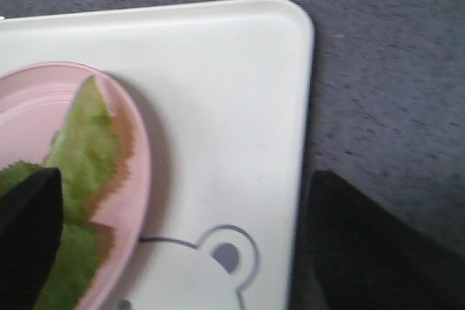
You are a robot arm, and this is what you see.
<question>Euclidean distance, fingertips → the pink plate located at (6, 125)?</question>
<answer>25.8 cm</answer>
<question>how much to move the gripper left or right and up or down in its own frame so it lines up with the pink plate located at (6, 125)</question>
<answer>13.9 cm to the left; 7.2 cm down</answer>
